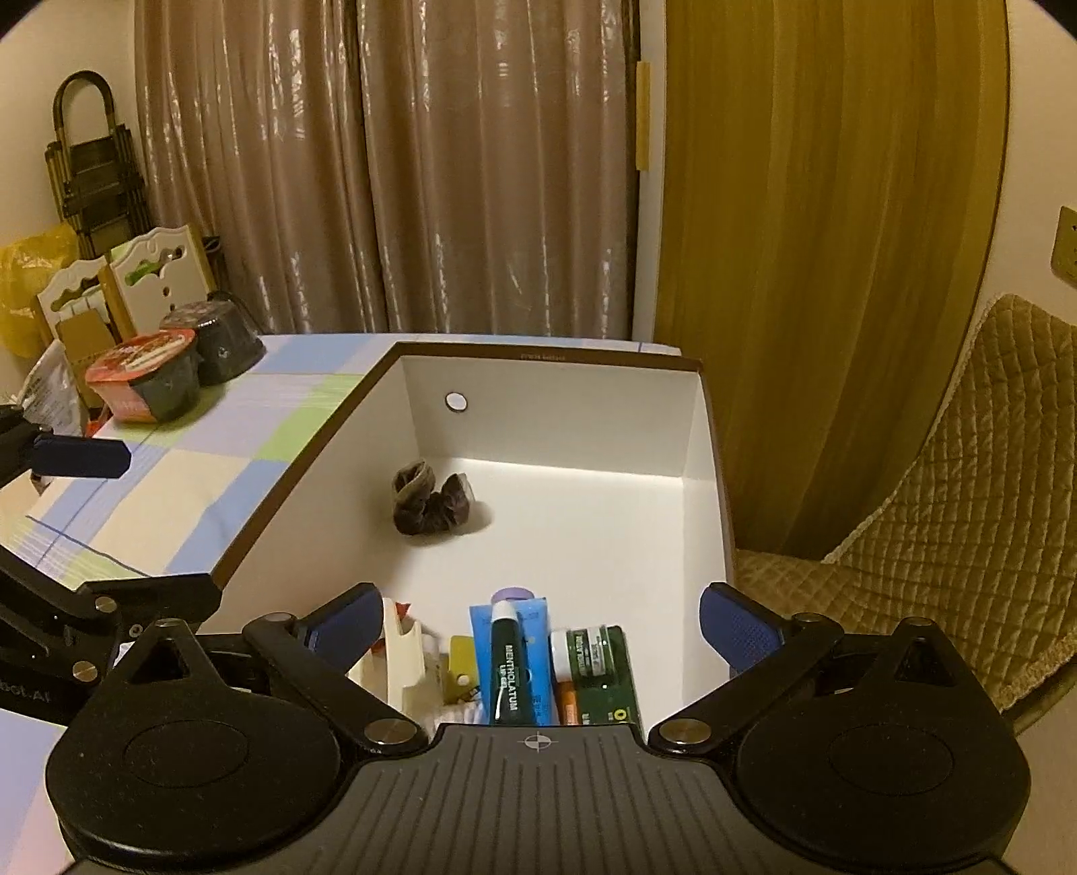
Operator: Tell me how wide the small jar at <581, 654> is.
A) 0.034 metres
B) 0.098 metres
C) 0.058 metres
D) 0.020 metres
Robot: A
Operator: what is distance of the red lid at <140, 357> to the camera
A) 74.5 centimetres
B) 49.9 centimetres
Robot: B
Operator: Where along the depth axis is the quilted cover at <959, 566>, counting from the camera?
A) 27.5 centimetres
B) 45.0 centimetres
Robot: B
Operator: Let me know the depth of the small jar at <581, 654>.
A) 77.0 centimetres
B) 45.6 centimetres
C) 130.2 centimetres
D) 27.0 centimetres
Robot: D
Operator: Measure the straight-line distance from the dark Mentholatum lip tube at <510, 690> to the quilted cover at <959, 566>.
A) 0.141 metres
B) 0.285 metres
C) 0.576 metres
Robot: C
